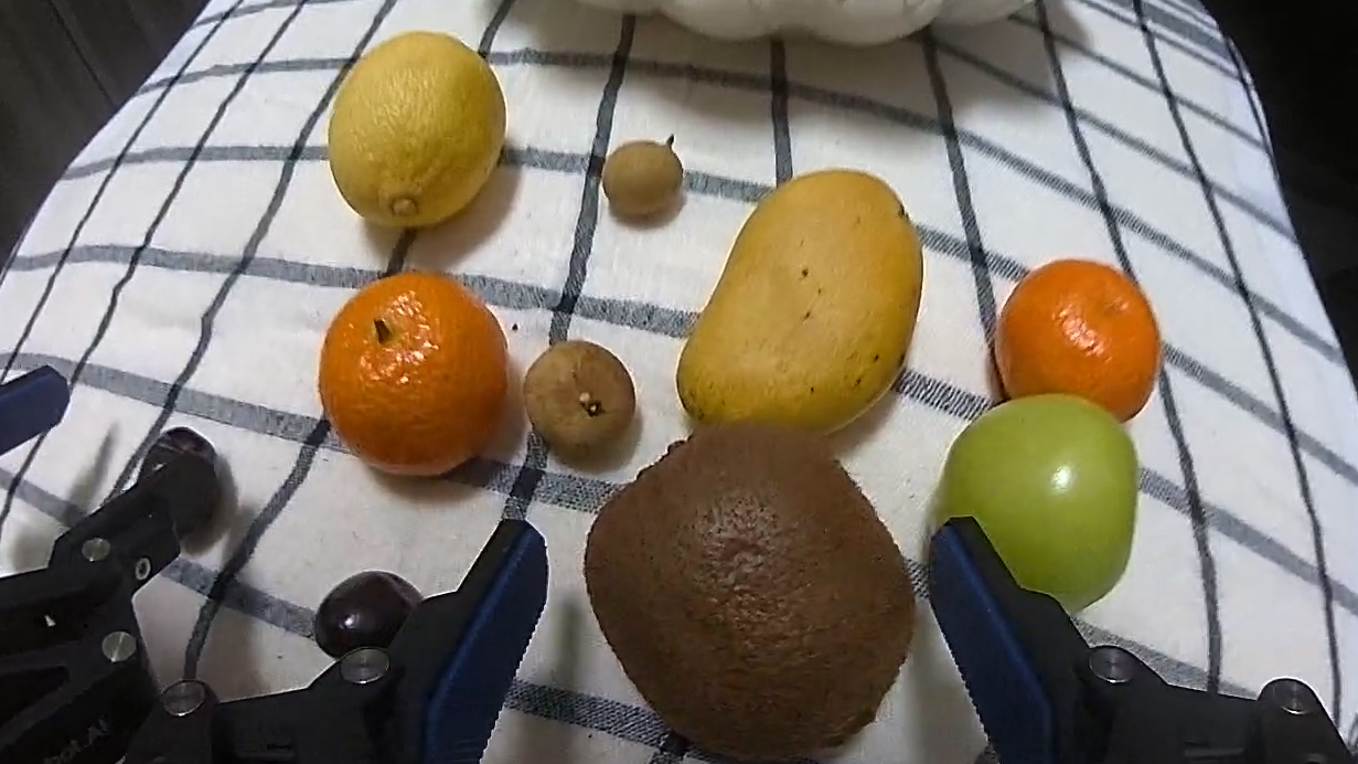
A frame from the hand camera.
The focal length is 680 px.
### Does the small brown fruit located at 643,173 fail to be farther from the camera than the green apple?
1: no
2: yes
1: no

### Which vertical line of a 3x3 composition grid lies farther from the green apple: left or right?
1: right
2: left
2: left

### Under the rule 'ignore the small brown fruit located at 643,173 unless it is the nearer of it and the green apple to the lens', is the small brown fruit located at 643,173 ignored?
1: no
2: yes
2: yes

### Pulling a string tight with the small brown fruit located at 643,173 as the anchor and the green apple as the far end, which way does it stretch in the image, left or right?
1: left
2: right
2: right

